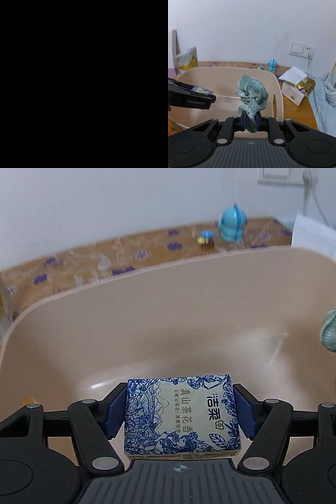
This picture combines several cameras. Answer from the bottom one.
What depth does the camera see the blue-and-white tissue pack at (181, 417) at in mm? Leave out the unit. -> 124
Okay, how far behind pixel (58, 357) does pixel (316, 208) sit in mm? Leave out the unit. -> 318
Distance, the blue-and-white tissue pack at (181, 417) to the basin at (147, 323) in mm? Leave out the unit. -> 127
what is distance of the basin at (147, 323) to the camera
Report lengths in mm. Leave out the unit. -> 237
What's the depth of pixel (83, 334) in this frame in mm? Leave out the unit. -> 222
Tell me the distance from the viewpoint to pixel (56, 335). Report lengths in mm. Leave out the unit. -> 208
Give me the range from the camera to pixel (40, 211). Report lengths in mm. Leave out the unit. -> 395
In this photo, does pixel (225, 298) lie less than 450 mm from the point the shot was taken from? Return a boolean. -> true
